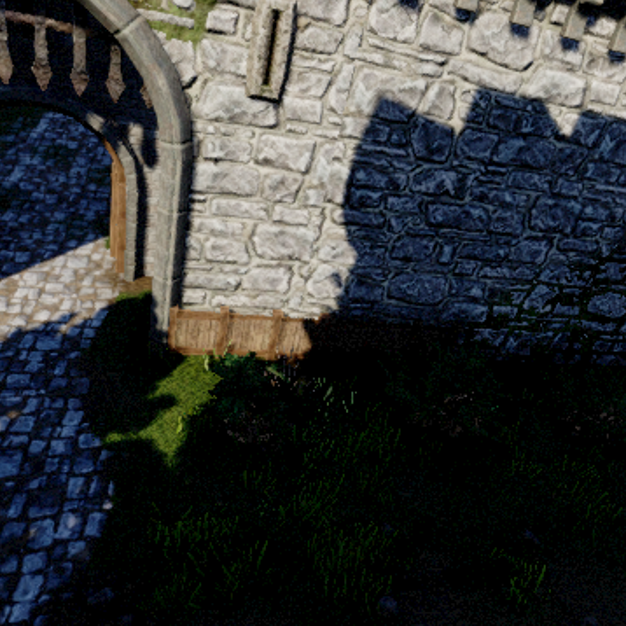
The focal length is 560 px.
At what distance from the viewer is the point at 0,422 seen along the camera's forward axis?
9485 mm

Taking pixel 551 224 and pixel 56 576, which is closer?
pixel 56 576

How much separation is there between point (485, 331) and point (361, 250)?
3886 mm

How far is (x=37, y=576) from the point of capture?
25.4 feet

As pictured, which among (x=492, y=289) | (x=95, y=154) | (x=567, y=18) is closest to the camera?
(x=567, y=18)

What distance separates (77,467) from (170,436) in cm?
140

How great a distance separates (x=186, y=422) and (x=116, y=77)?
5.60 m

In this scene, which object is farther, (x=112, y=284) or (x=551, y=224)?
(x=112, y=284)

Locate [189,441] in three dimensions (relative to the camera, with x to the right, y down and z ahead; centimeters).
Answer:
(-197, 207, 978)

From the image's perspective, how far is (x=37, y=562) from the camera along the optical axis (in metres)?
7.87

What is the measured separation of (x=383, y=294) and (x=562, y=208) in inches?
160

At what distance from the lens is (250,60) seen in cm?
829

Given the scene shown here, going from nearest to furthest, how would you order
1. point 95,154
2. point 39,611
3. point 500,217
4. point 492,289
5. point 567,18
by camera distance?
1. point 39,611
2. point 567,18
3. point 500,217
4. point 492,289
5. point 95,154

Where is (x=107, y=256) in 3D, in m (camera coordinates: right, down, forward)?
(-4.70, -1.41, 13.67)

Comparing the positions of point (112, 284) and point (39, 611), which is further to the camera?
point (112, 284)

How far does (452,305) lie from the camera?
469 inches

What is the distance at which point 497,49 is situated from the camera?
8.70 meters

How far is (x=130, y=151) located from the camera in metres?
11.4

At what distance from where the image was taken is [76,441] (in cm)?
943

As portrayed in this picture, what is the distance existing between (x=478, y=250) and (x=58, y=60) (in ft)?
28.3

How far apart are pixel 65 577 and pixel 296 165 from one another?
6.71 metres

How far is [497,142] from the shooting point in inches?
383

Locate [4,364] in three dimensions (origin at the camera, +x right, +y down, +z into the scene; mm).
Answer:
(-5232, 818, 10451)
